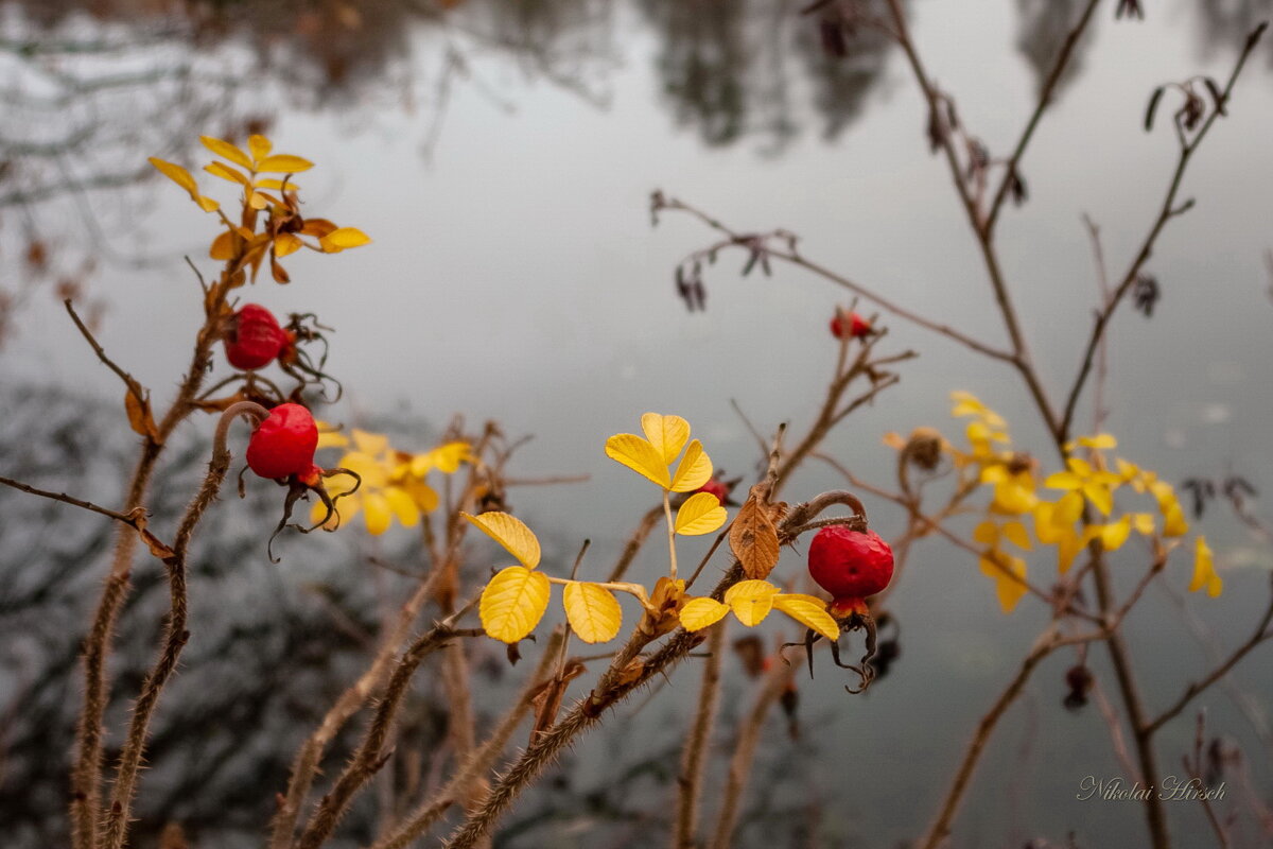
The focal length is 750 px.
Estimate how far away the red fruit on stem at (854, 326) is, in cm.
51.3
